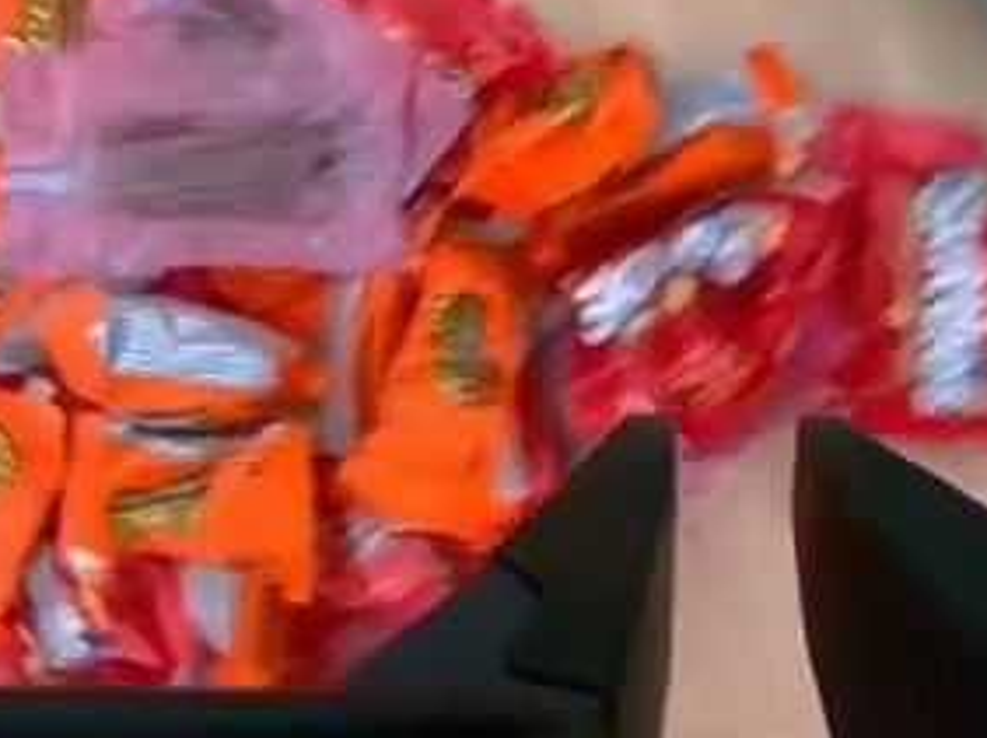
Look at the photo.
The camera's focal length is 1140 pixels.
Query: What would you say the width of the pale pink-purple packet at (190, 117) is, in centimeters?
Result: I'd estimate 5.5 cm.
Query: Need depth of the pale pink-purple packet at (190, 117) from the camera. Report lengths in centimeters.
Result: Roughly 29.1 cm.
